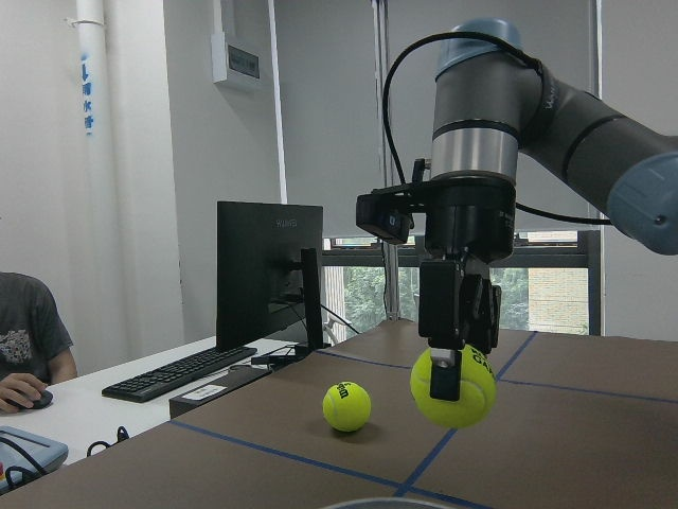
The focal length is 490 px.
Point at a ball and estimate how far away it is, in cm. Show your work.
Pixel: (346, 405)
Edge pixels: (346, 382), (346, 431)
Size in the image = 431 - 382 = 49 px
Physical size ≈ 6.5 cm
Depth = focal length * physical size / size in the image = 490 * 6.5 / 49 = 65.0 cm
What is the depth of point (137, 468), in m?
0.614
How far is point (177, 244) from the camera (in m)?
2.290
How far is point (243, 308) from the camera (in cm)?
107.3
